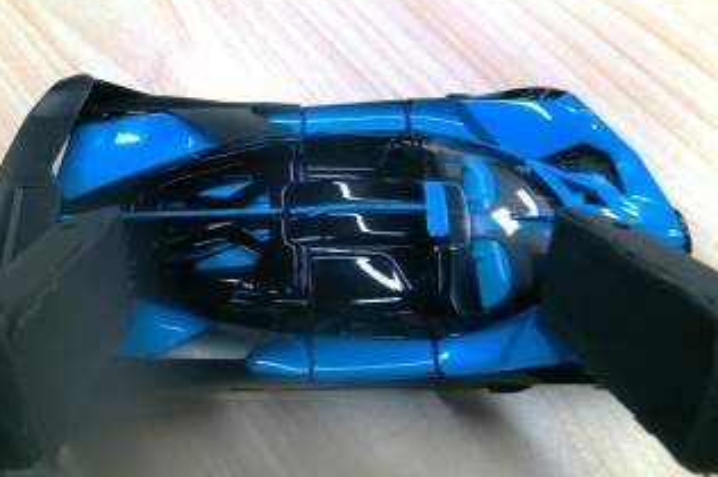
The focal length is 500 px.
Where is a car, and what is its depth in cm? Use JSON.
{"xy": [339, 226], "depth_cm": 9.4}
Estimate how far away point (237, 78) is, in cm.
15.0
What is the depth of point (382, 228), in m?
0.093
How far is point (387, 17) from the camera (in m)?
0.157
